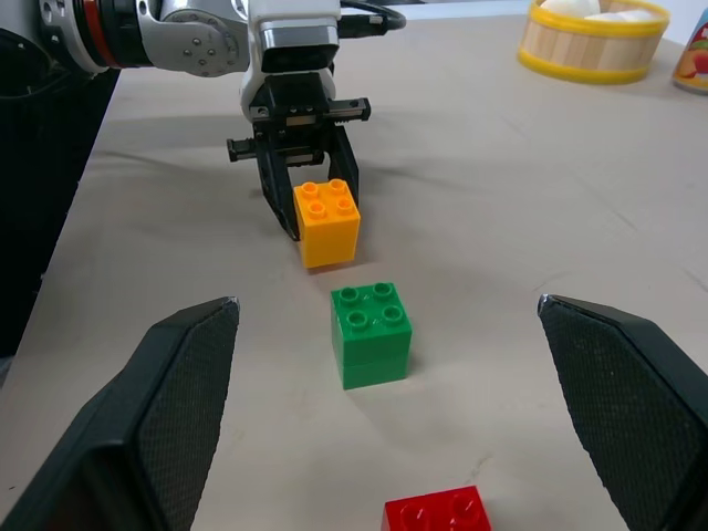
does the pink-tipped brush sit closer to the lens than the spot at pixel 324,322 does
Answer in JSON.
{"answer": null}
Where in the image do you see a red cube, and how far from the camera (in centimeters)? Answer in JSON.
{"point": [437, 512], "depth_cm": 14.0}
For this image, is the camera closer to the spot at pixel 174,68 or not, when compared with the spot at pixel 683,60? Answer in JSON.
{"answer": true}
Locate the green cube with one point. Answer in JSON.
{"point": [371, 333]}
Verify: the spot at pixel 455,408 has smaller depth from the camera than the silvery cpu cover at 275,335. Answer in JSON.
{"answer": null}
Could you estimate how far the spot at pixel 249,115 is from the camera, in centimeters? Answer in JSON.
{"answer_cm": 27.9}
